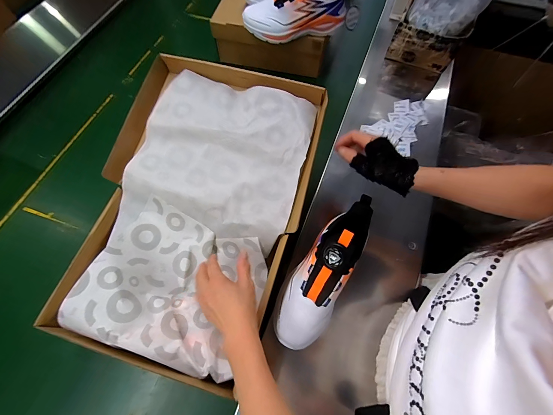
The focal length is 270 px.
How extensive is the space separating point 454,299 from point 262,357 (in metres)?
0.218

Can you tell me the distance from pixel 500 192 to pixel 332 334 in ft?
1.461

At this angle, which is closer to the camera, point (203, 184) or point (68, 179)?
point (203, 184)

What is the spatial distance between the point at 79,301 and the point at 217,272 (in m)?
0.206

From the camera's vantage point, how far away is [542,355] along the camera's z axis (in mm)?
136

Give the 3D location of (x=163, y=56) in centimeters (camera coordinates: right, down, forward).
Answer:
(-21.0, -28.0, 49.9)

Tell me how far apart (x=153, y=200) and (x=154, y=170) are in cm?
5.4

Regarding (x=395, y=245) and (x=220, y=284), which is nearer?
(x=220, y=284)

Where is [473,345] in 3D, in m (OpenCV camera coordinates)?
(0.139, 0.098, 0.190)

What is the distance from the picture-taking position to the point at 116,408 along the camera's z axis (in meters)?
0.444

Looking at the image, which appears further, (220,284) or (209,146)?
(209,146)

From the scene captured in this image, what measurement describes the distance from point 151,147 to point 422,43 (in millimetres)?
689

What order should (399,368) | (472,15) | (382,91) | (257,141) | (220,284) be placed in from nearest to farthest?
(399,368)
(220,284)
(257,141)
(472,15)
(382,91)

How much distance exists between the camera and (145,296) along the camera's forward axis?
17.35 inches

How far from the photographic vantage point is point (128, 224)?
484 mm

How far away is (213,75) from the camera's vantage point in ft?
1.663

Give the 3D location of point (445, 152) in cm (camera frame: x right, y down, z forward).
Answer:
(49.6, -16.2, 79.4)

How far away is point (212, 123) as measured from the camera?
1.573ft

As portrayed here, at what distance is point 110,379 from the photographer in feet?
1.506

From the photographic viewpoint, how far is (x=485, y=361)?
18.2cm

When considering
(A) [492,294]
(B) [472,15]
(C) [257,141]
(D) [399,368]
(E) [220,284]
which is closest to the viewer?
(A) [492,294]

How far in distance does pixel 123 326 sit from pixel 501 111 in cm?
140.5

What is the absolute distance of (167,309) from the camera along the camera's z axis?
424mm
